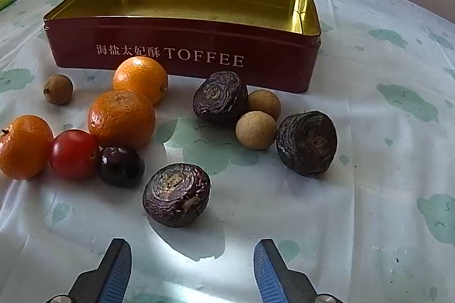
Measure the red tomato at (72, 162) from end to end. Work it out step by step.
Real size ~ 3.1 cm
Opposite edges: (71, 181), (76, 129)
Size in the image = sqrt((76 - 71)**2 + (181 - 129)**2) = 52 px
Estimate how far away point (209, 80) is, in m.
0.191
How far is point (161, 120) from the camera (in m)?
0.203
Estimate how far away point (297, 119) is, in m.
0.161
